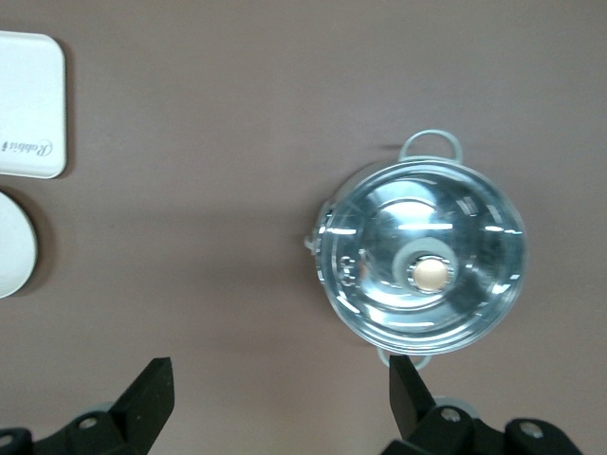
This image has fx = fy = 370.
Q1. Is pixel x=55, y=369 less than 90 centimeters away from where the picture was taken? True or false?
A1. true

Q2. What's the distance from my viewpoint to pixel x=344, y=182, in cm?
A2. 56.5

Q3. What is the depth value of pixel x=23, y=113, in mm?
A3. 589

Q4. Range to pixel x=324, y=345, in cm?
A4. 61.5

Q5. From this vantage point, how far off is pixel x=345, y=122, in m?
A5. 0.551

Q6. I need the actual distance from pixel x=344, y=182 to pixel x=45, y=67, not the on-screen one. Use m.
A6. 0.505

